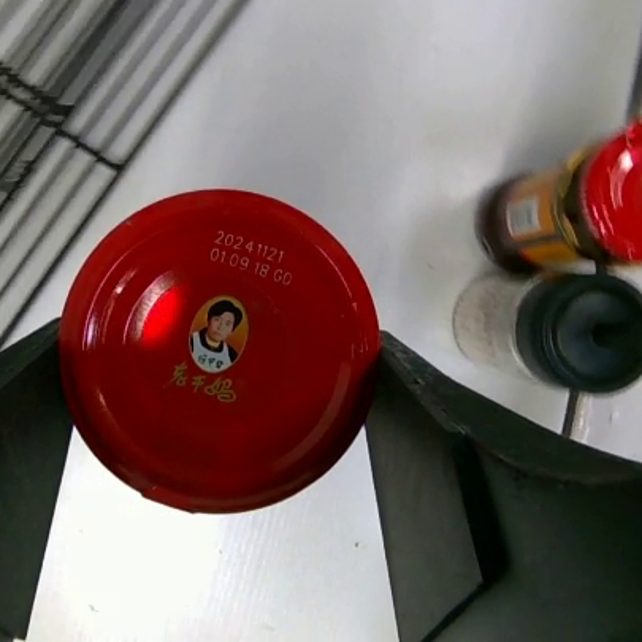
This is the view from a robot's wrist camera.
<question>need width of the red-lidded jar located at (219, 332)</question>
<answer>6.5 cm</answer>
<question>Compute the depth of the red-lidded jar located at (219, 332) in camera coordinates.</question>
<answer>12.5 cm</answer>
